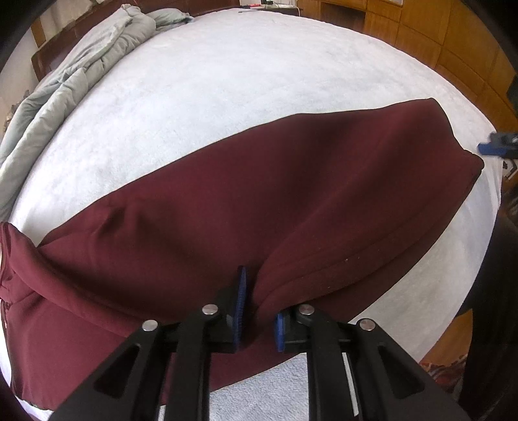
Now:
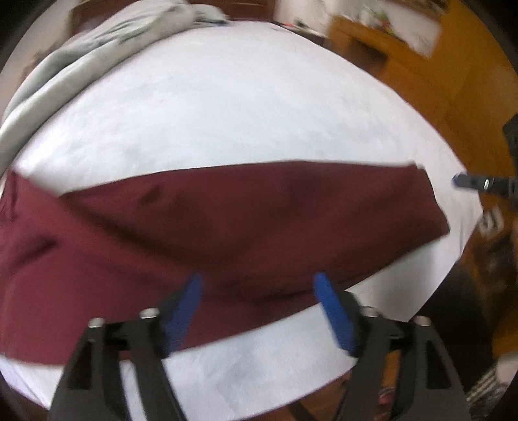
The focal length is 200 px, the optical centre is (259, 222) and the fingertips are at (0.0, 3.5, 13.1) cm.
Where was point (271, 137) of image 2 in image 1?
[255, 108]
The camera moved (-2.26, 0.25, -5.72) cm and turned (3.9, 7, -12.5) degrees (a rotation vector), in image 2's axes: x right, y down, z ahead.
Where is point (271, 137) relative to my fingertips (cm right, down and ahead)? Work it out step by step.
Same point in image 1: (255, 108)
Lens distortion: significant, but it mostly cancels in the depth
Corrected for the turn = (255, 108) rotated by (-3.9, -7, 12.5) degrees = (254, 124)
Parallax in x = 254 - 271 = -17 px
Pixels from centre = 254 - 259 = -5 px
Depth = (focal length * move right - pixels from centre * move ahead) / parallax = (200 * (-2.26) - (-5) * (-5.72)) / (-17) = (-452 - 28.6) / (-17) = -480.6 / (-17) = 28.3 cm
Right of the camera ~ 1.9 cm
Down from the camera ~ -12.9 cm
From the fingertips = (right, down, depth) - fingertips = (1.9, -12.9, 28.3) - (0.0, 3.5, 13.1) = (1.9, -16.4, 15.2) cm
Is that point where the fingertips would close? no
